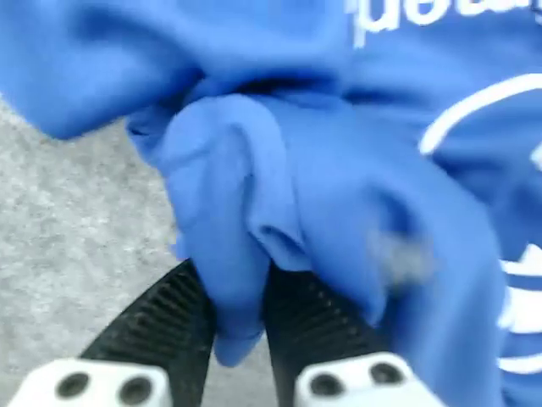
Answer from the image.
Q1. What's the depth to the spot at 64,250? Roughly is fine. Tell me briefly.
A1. Estimated at 15 centimeters.

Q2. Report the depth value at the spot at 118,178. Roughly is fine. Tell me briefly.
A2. About 14 centimeters.

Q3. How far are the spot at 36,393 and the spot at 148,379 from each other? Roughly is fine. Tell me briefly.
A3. 2 centimeters or so.

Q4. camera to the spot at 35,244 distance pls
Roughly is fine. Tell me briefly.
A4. I'd estimate 15 centimeters.

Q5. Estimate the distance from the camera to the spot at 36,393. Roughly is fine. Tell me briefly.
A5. Depth: 7 centimeters.

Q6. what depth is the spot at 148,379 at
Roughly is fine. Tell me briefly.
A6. Somewhere near 7 centimeters.

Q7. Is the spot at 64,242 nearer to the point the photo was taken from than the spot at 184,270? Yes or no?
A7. No

